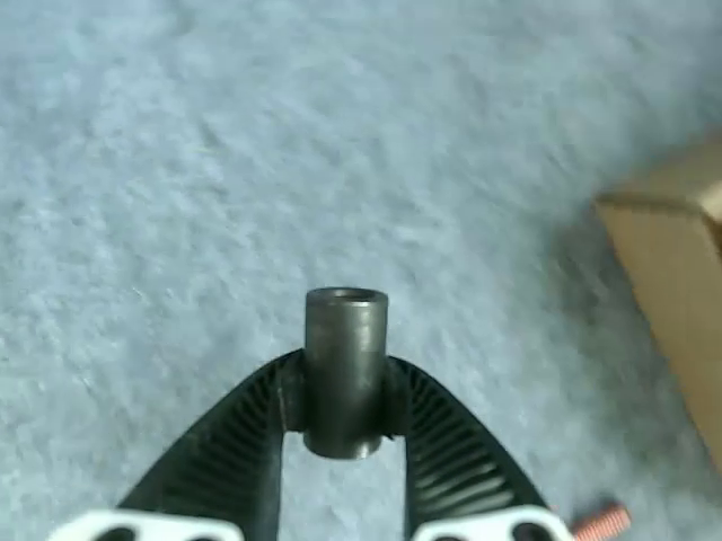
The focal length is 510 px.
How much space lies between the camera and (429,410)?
0.103 metres

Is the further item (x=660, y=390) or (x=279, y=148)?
(x=660, y=390)

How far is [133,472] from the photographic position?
0.572 feet

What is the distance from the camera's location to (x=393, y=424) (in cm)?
11.0

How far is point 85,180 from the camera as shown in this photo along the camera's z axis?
6.09 inches

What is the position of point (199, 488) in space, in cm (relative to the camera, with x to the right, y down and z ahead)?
(-2.8, 3.5, 8.1)

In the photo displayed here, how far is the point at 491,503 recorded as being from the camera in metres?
0.080

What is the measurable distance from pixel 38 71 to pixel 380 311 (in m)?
0.125

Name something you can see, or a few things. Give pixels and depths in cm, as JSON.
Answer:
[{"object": "sleeve", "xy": [344, 339], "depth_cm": 10.5}, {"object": "cardboard box", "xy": [677, 282], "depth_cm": 14.2}]

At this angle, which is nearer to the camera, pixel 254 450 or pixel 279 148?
pixel 254 450

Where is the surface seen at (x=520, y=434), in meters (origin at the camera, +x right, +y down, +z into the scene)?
(0.052, 0.058, 0.180)

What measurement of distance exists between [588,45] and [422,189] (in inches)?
2.60

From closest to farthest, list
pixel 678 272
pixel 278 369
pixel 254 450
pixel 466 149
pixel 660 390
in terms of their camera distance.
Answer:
pixel 254 450, pixel 278 369, pixel 678 272, pixel 466 149, pixel 660 390

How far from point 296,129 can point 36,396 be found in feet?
0.400

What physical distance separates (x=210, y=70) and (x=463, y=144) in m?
0.079

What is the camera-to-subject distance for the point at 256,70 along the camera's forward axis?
151mm

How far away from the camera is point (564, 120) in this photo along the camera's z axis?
0.159 metres

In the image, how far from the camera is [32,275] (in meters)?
0.160
